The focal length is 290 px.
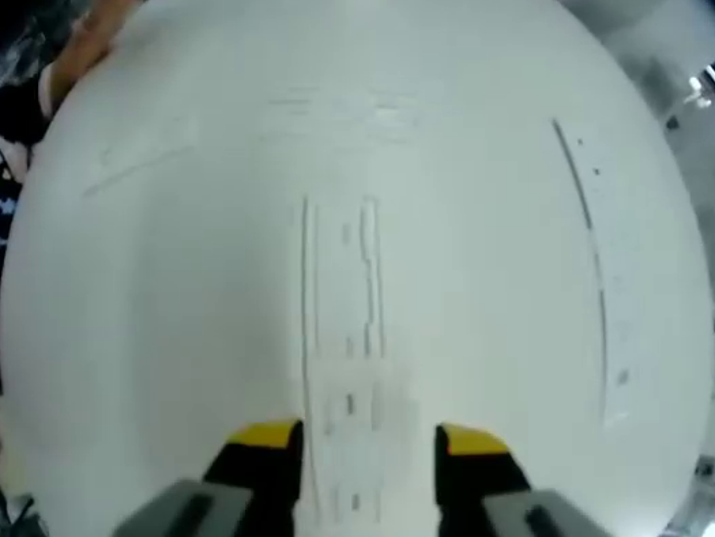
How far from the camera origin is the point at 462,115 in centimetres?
18.6

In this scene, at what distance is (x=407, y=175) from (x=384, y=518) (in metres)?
0.210

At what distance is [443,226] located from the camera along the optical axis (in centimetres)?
16.2

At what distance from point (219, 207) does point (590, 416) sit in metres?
0.304

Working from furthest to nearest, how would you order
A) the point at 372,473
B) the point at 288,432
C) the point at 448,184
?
1. the point at 448,184
2. the point at 372,473
3. the point at 288,432

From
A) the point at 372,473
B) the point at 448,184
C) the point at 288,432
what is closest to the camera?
the point at 288,432

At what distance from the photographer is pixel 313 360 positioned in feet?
0.454

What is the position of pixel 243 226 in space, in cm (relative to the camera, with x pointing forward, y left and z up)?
(14.9, 6.3, 2.4)

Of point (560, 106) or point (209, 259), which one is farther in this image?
point (560, 106)

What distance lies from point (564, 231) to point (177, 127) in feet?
0.975

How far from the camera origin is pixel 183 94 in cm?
16.8

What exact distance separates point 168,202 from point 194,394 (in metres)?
0.116

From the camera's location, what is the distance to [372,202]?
6.30 inches

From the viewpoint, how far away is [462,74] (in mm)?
200

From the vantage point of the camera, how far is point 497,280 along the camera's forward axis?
0.159 metres

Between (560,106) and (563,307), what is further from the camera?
(560,106)

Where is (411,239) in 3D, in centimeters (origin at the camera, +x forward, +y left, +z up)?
(15.8, -3.0, 1.7)

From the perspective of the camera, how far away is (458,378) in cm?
14.4

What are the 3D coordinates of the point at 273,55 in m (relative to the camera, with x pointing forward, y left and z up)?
(0.183, 0.071, 0.180)

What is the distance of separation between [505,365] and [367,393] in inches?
3.37

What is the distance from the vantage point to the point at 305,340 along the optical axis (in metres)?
0.140

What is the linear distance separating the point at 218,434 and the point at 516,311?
18.9 centimetres

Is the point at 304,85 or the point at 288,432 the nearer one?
the point at 288,432
